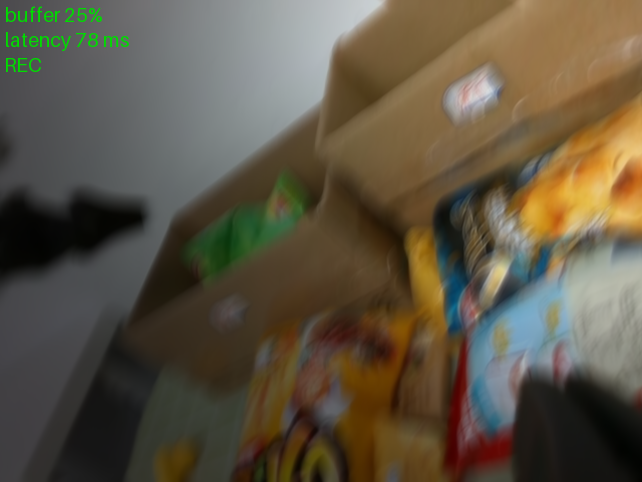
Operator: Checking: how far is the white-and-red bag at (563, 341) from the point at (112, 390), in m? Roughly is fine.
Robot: About 0.88 m
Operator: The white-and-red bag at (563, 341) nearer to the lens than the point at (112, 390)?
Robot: Yep
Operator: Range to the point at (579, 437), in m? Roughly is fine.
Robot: About 0.09 m
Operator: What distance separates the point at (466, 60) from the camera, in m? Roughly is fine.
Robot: About 0.45 m
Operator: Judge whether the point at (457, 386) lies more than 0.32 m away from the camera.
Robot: Yep
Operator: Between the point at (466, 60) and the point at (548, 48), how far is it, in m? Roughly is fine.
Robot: About 0.06 m
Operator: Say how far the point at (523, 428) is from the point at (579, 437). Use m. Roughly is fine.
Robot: About 0.02 m
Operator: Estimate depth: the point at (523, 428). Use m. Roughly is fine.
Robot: About 0.11 m
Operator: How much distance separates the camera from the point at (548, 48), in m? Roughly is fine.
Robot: About 0.43 m
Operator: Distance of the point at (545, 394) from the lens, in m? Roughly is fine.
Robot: About 0.10 m
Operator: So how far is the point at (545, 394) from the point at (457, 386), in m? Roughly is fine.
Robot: About 0.36 m
